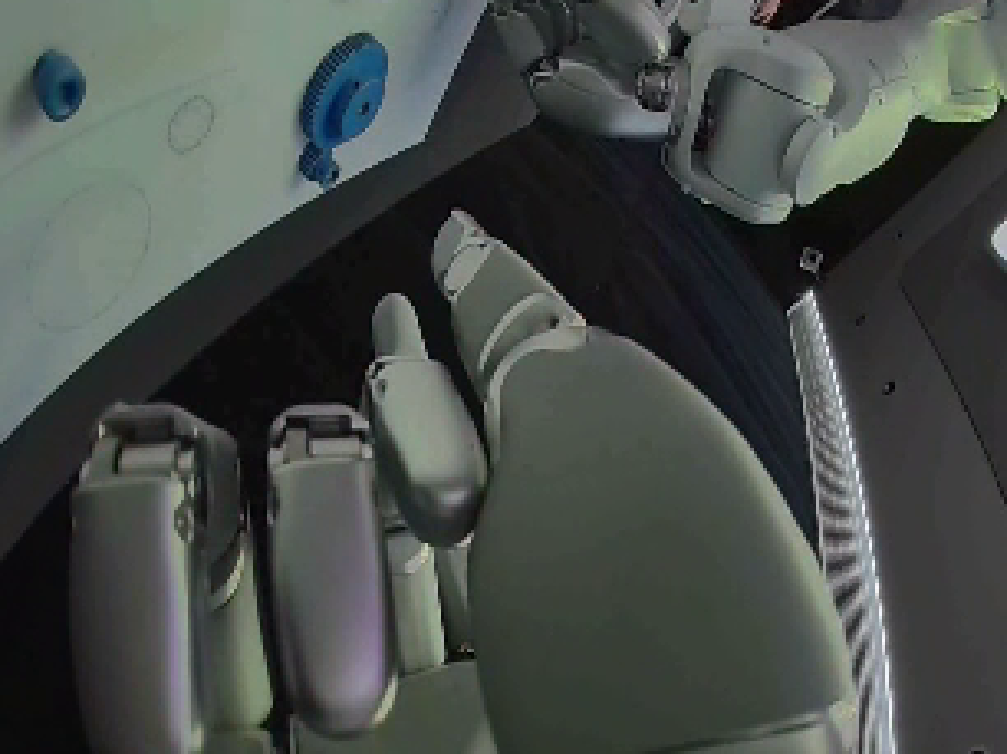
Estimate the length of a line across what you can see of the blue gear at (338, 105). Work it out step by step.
True span ≈ 7.5 cm
Opposite edges: (305, 173), (373, 37)
Span in the image = √((373 - 305)² + (173 - 37)²) = 152 px
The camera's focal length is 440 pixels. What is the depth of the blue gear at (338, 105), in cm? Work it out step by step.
Depth = focal length · true span / span in the image = 440 · 7.5 / 152 = 21.7 cm
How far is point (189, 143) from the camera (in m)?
0.149
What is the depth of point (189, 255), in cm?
19.3
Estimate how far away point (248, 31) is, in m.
0.139
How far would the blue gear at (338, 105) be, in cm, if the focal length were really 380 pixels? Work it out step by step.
Depth = focal length · true span / span in the image = 380 · 7.5 / 152 = 18.8 cm
